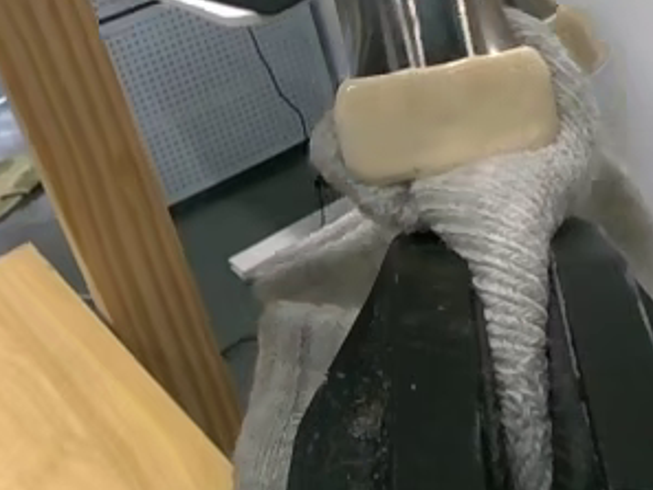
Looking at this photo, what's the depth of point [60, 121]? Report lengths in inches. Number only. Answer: 14.3
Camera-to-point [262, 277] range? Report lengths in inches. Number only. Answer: 5.2
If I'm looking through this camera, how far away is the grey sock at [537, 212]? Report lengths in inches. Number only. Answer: 3.1
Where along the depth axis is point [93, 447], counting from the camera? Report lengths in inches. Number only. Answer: 14.3
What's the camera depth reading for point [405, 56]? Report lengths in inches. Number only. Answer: 3.5
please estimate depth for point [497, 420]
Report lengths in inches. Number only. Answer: 2.7
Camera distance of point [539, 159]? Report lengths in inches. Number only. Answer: 3.3
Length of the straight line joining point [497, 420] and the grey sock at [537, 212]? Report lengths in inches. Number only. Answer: 0.8
